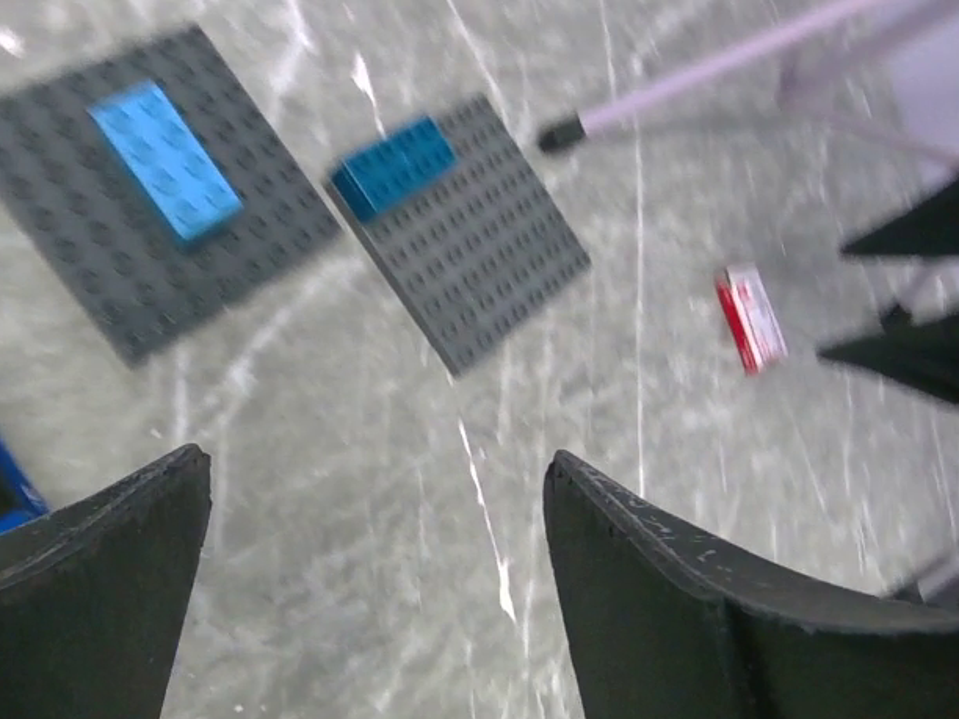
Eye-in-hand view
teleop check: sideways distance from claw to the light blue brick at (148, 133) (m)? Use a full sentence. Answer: The lateral shift required before the jaws line up with the light blue brick at (148, 133) is 0.106 m left.
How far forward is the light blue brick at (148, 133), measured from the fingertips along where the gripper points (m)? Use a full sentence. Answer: The axial distance from the jaws to the light blue brick at (148, 133) is 0.184 m.
